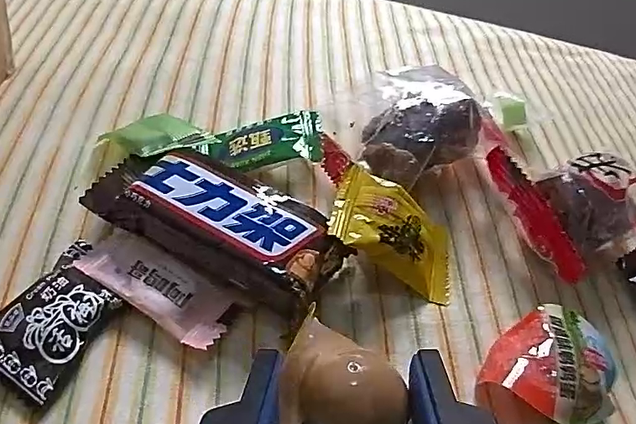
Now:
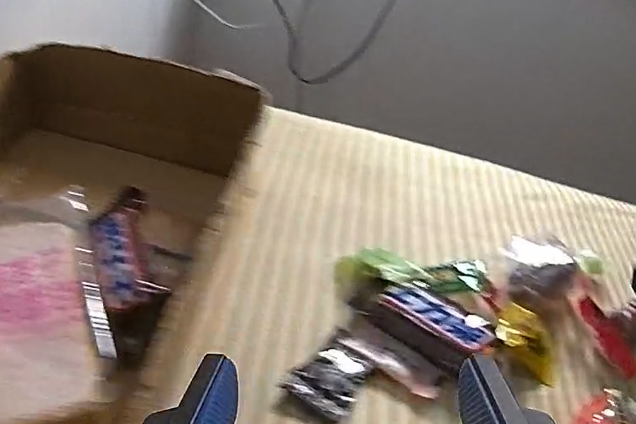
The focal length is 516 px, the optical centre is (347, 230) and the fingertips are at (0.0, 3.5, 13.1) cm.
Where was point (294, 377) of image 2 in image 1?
out of view
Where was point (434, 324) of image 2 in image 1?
[208, 220]
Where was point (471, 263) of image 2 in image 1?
[299, 116]
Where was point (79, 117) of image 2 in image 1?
out of view
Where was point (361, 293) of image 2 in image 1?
[103, 184]
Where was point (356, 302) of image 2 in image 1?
[96, 199]
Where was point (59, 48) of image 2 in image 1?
out of view
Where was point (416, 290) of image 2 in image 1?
[186, 165]
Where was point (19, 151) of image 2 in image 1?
out of view
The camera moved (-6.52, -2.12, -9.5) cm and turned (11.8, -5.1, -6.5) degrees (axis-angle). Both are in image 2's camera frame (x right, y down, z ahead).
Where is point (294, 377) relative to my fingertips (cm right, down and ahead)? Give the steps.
Match in image 1: out of view, so can't triangulate
Depth ≈ 20.3 cm
Right of the camera ≈ -2.2 cm
Down from the camera ≈ 6.0 cm
Offset = (right, down, depth) - fingertips = (-2.2, 6.0, 20.3) - (0.0, 3.5, 13.1) = (-2.2, 2.5, 7.2) cm
Would closing now pinch that exact spot? no
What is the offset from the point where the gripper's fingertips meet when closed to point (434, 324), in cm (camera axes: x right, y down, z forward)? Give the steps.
Match in image 1: (208, 220)
Lens distortion: small
Without the rotation = (208, 220) rotated by (-11.8, 5.1, 6.5) degrees = (251, 313)
Shift in x = 251 - 434 = -183 px
Pixels from centre = 251 - 347 = -96 px
Depth = (focal length * move right - pixels from centre * move ahead) / shift = (516 * (-6.52) - (-96) * (-9.5)) / (-183) = (-3364.32 - 912) / (-183) = -4276.32 / (-183) = 23.4 cm
Right of the camera ≈ 4.0 cm
Down from the camera ≈ 4.4 cm
Offset = (right, down, depth) - fingertips = (4.0, 4.4, 23.4) - (0.0, 3.5, 13.1) = (4.0, 0.9, 10.3) cm
Would closing now pinch that exact spot? no
